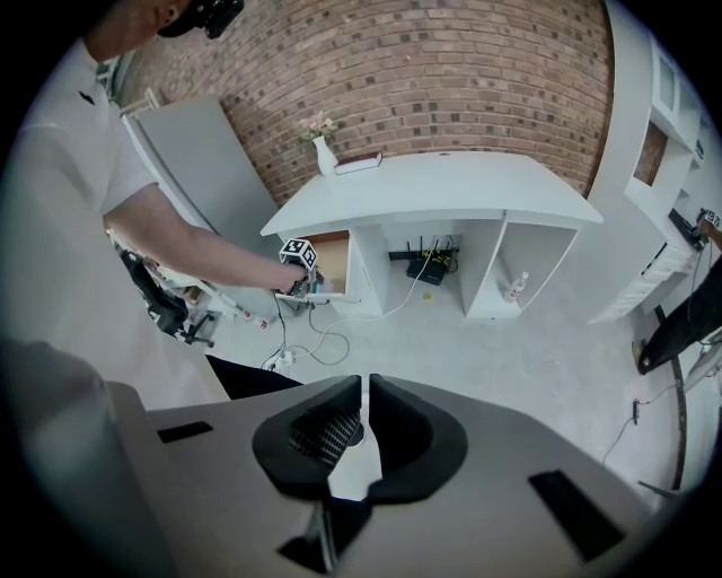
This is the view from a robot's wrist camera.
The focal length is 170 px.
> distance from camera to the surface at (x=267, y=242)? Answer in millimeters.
1083 millimeters
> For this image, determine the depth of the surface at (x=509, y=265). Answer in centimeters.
93.1 centimeters
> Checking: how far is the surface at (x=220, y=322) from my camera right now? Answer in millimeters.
1629 millimeters
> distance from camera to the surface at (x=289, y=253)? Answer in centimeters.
43.2 centimeters
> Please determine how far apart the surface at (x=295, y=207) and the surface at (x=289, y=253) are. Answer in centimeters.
32.2 centimeters
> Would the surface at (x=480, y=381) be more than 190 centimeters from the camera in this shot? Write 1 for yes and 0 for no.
0
